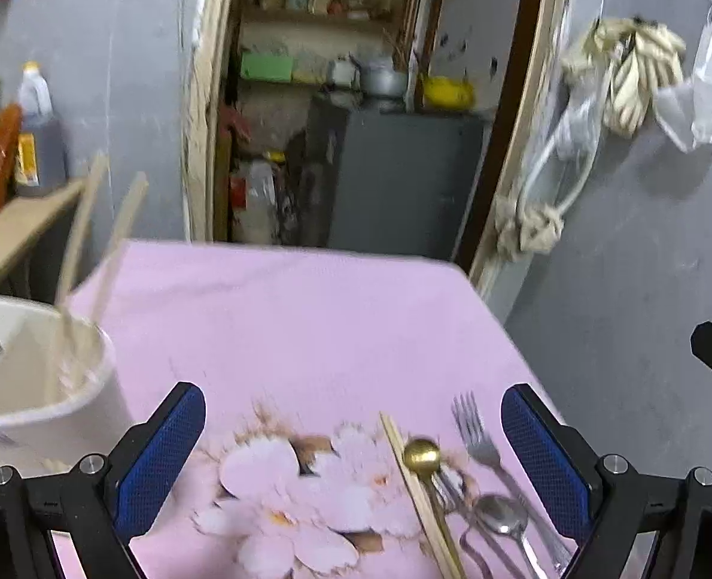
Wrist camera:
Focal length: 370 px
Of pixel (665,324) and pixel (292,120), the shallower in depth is pixel (665,324).
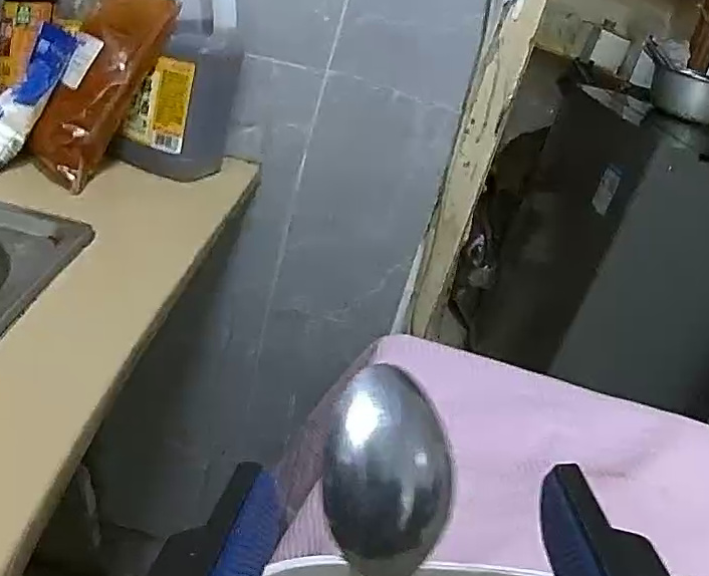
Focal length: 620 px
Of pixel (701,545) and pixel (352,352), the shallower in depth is pixel (701,545).
